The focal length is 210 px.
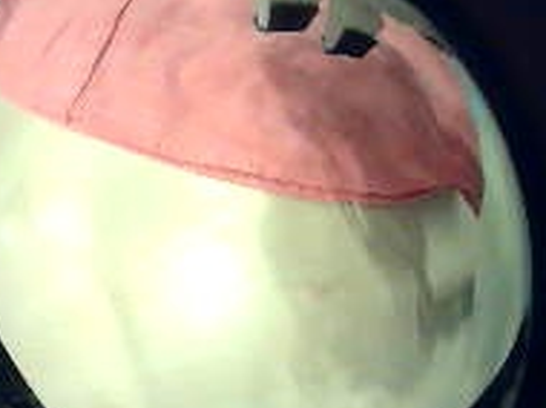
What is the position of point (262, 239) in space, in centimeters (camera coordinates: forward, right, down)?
(10.9, -0.4, 1.7)

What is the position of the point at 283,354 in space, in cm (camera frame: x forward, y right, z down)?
(10.8, 1.4, 8.0)

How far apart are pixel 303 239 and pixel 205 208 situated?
49 mm

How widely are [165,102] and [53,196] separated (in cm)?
10.9

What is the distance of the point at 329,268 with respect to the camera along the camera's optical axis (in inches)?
4.38

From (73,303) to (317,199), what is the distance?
6.88 inches

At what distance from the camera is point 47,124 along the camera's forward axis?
102 millimetres

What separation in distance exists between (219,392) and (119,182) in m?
0.15

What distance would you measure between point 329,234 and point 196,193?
66 millimetres

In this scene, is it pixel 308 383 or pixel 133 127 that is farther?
pixel 308 383

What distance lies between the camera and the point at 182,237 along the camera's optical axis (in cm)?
10.6

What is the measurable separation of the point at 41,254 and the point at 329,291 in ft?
0.67

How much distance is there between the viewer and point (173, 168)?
0.11m

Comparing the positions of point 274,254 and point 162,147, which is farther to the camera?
point 274,254

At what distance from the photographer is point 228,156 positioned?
88mm

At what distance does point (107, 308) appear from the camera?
10.1 cm

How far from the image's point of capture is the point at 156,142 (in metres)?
0.09

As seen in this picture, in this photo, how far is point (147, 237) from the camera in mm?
105

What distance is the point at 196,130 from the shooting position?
0.09 meters

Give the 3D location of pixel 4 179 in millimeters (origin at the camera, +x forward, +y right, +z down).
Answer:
(97, -218, -52)

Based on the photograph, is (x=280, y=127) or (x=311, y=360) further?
(x=311, y=360)
